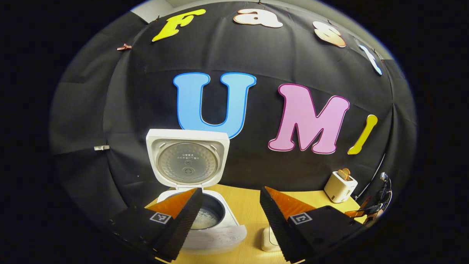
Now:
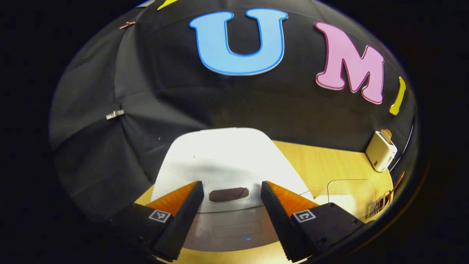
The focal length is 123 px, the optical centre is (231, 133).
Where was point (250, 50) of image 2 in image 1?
[217, 120]
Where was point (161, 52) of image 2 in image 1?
[146, 102]
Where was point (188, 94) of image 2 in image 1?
hidden
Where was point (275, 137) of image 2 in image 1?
[234, 185]
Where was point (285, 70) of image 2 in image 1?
[244, 137]
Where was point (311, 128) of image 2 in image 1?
[265, 178]
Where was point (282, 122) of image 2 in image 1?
[240, 174]
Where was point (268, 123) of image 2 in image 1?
[226, 176]
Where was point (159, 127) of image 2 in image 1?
[138, 166]
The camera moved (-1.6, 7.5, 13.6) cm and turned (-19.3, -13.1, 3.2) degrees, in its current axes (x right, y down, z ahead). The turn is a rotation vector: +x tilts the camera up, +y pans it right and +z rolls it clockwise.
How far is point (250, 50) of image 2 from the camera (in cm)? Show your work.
Same point in image 1: (217, 120)
Lens distortion: too large to triangulate
Depth ≈ 30.1 cm
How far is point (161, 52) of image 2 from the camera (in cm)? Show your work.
Same point in image 1: (146, 102)
Lens distortion: too large to triangulate
Depth ≈ 36.5 cm
